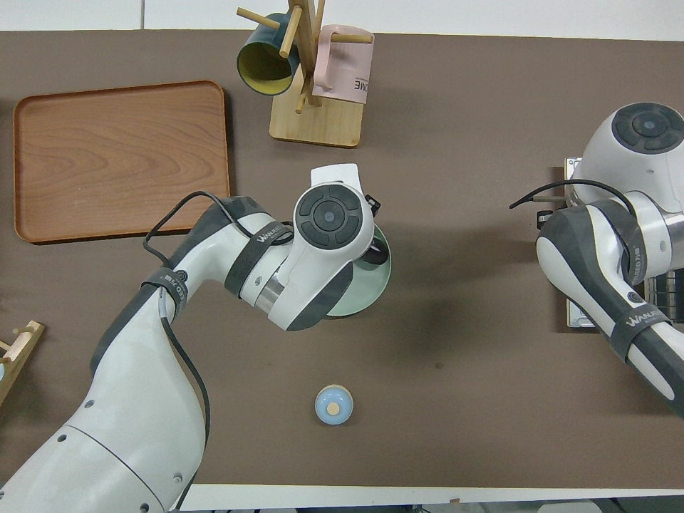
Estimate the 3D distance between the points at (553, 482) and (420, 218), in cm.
49.8
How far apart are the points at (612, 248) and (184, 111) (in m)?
0.724
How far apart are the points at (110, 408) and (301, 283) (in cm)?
21.4
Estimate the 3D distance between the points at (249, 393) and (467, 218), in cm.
48.5
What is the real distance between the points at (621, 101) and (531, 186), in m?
0.229
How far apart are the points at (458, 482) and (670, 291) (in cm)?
47.4
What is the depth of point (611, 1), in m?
0.896
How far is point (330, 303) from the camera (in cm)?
54.5
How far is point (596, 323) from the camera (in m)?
0.498
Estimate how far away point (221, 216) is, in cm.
53.6
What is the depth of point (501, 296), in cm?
84.5
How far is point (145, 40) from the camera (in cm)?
88.1
